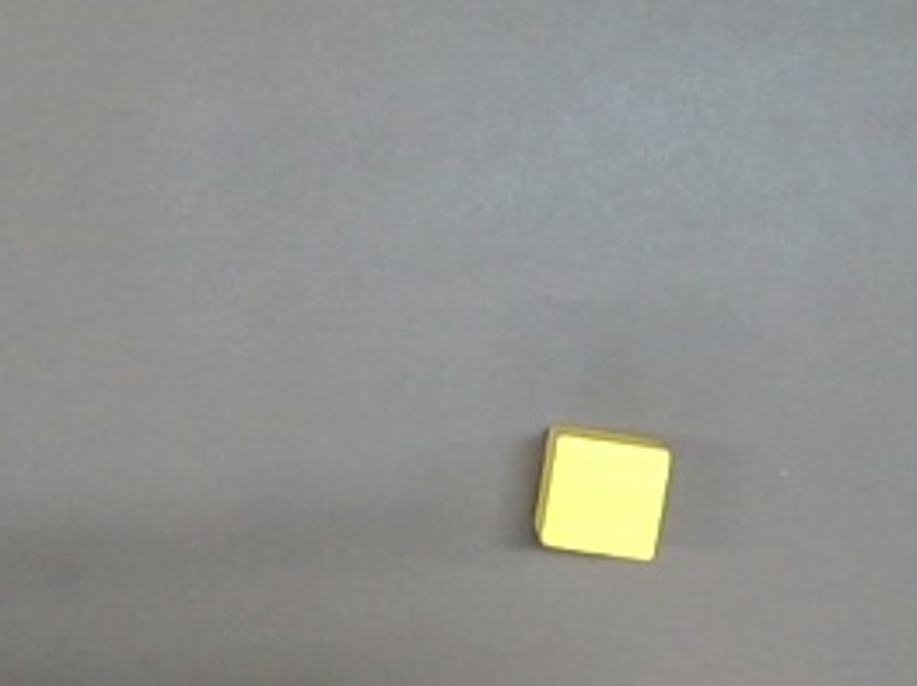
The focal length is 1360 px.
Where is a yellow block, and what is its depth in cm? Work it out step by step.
Location: (603, 495)
Opposite edges: (536, 485), (667, 504)
Apparent span = √((667 - 536)² + (504 - 485)²) = 132 px
Physical span ≈ 5.8 cm
Distance = focal length × physical span / apparent span = 1360 × 5.8 / 132 = 59.8 cm
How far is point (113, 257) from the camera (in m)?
0.614
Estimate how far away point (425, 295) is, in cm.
62.0
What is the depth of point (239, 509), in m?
0.634
